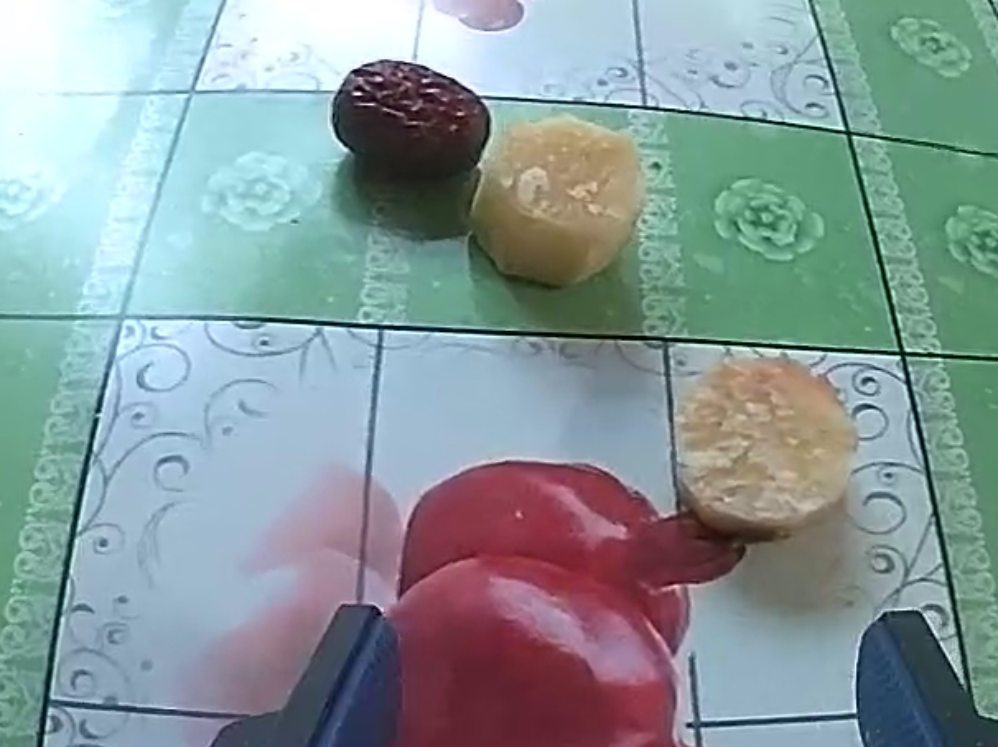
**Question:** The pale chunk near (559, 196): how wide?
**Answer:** 3 cm, roughly.

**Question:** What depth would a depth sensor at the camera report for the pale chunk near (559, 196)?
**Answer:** 17 cm, roughly.

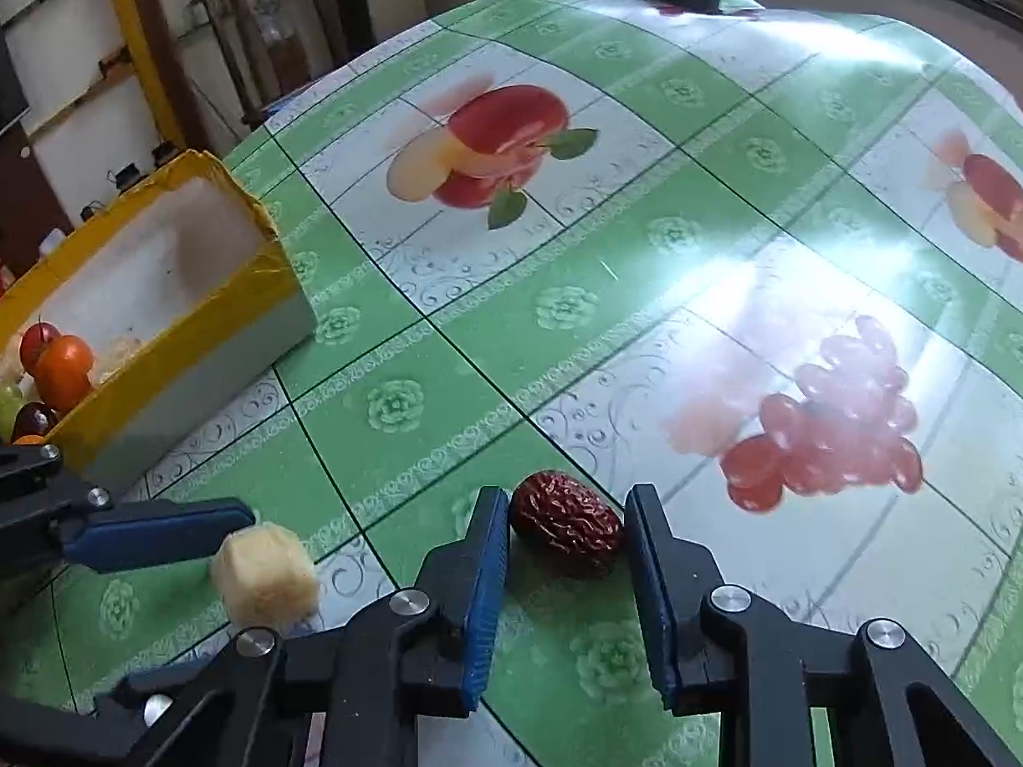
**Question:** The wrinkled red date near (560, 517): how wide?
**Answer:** 2 cm, roughly.

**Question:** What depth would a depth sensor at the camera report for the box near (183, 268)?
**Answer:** 21 cm, roughly.

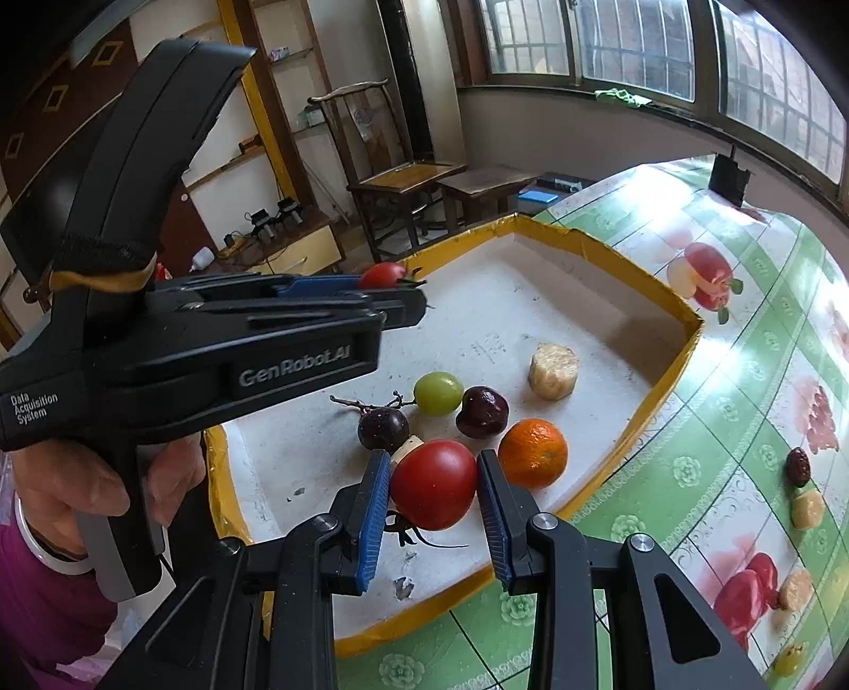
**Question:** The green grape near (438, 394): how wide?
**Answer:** 3 cm, roughly.

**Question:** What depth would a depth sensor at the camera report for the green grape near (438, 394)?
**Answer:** 18 cm, roughly.

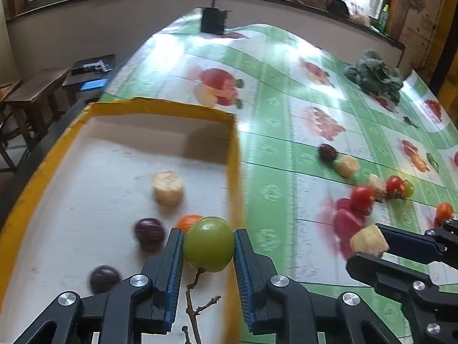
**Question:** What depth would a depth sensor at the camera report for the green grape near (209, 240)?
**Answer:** 11 cm, roughly.

